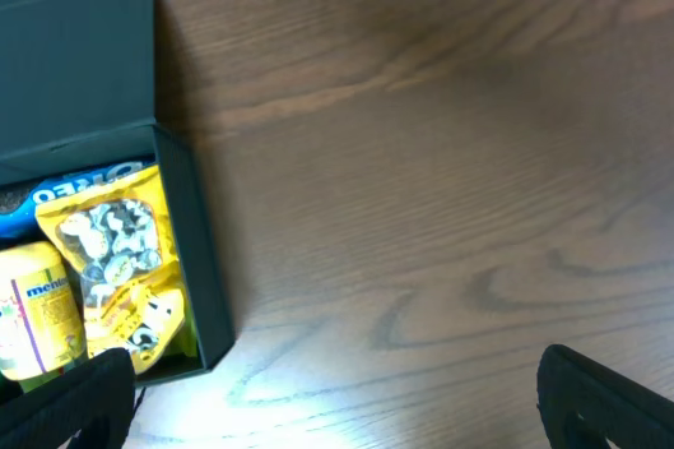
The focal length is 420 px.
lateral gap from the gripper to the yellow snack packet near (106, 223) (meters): 0.169 left
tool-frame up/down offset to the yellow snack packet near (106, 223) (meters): 0.054 down
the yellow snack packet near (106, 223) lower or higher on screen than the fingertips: higher
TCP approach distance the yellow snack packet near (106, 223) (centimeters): 20.9
